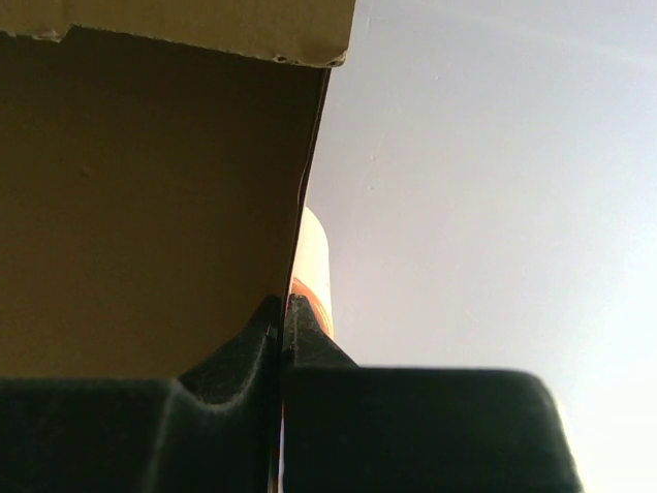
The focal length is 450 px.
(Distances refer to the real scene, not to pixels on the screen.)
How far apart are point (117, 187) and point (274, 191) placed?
6.2 cm

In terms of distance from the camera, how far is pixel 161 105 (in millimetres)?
164

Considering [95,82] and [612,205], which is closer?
[95,82]

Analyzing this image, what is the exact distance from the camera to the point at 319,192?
0.609 meters

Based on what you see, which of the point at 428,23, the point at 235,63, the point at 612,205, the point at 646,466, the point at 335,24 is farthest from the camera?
the point at 646,466

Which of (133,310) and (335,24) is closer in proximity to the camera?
(335,24)

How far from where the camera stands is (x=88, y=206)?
17.1 cm

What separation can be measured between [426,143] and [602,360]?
450 millimetres

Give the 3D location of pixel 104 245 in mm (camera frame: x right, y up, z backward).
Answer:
(-90, 0, -174)

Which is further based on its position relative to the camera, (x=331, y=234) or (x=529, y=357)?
(x=529, y=357)

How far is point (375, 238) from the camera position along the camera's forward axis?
632mm

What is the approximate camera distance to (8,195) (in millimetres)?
171

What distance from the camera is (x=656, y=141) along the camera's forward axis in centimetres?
62.5

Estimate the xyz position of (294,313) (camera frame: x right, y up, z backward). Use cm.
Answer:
(-0.9, -1.8, -12.1)

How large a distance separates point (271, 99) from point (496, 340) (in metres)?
0.632

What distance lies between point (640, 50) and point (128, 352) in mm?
701

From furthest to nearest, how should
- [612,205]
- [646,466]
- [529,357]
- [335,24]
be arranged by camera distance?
[646,466]
[529,357]
[612,205]
[335,24]

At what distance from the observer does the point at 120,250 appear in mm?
174

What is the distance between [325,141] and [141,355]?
458 millimetres

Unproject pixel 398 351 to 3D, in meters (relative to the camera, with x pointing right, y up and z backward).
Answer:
(0.105, -0.160, -0.684)

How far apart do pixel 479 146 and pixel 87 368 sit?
55.7 centimetres

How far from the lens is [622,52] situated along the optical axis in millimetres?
592

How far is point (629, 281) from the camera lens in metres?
0.681
